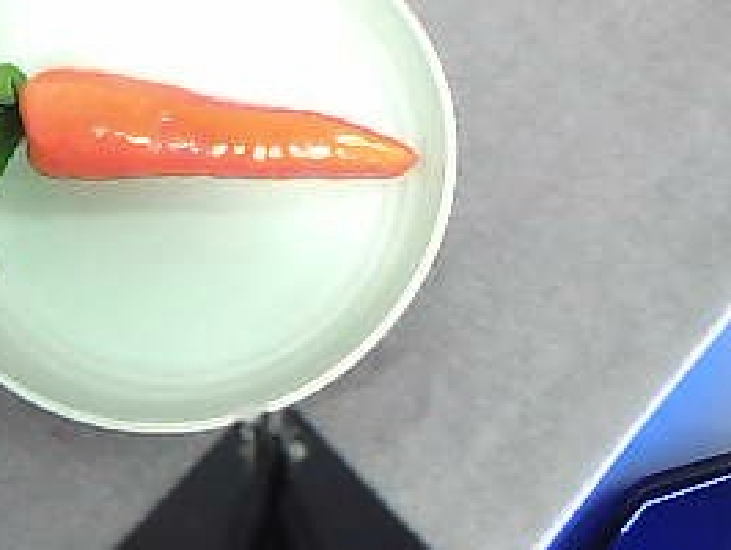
What distance is pixel column 529, row 331 from the camera at, in mm?
=> 441mm.
depth check: pixel column 311, row 449 vs pixel column 254, row 265, which is farther
=> Pixel column 254, row 265.
Depth ordering question: pixel column 180, row 64 in front of pixel column 201, row 543 relative to the camera? Write 1 for yes and 0 for no.
=> 0
Estimate depth: pixel column 265, row 248. Give it in mm.
=> 449mm.
From the viewpoint of this shot, is pixel column 490, row 430 under 1000mm away? Write 1 for yes and 0 for no.
=> 1
